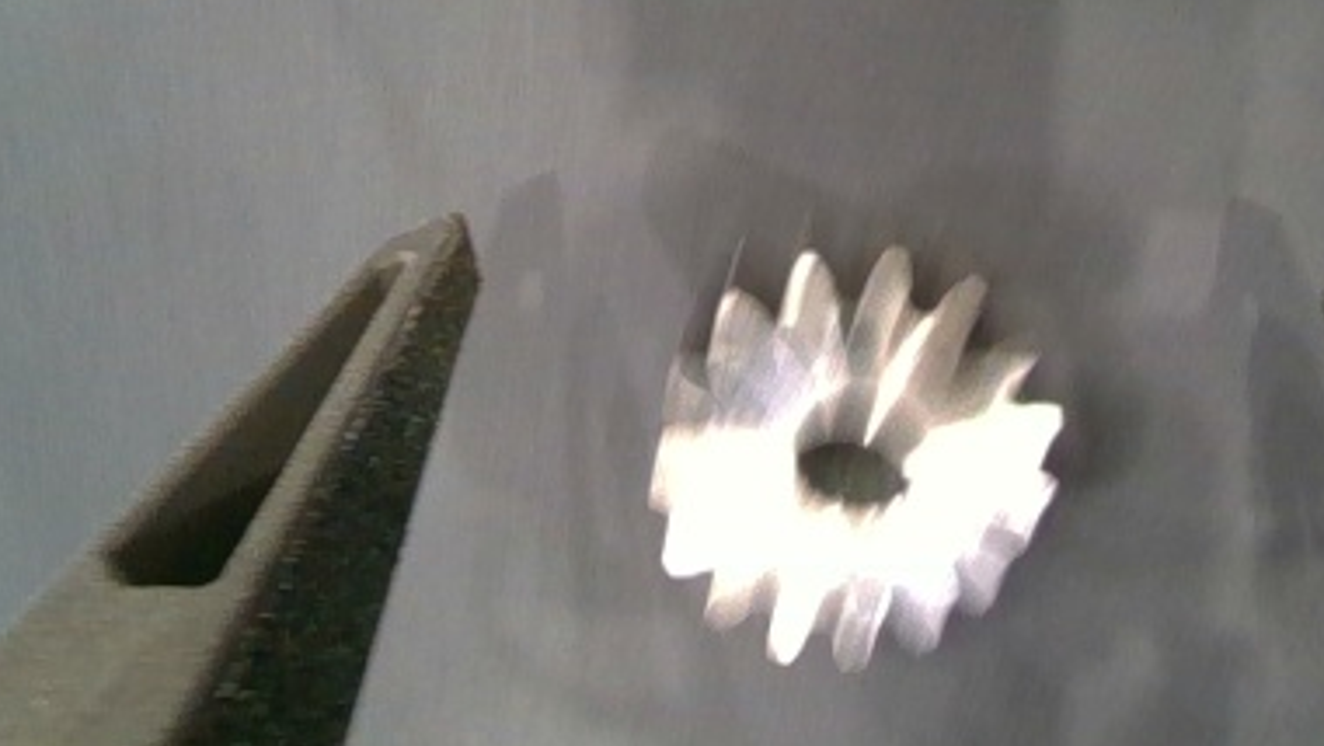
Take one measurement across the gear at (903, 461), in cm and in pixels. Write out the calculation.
Physical size ≈ 5.8 cm
Edge pixels: (664, 436), (1045, 477)
Size in the image = √((1045 - 664)² + (477 - 436)²) = 383 px
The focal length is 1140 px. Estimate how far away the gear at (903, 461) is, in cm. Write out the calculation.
Distance from the camera = focal length × physical size / size in the image = 1140 × 5.8 / 383 = 17.3 cm
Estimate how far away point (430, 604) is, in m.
0.185
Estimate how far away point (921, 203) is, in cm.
16.2
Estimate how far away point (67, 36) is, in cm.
15.9
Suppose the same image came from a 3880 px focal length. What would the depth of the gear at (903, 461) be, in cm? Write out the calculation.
Distance from the camera = focal length × physical size / size in the image = 3880 × 5.8 / 383 = 58.8 cm
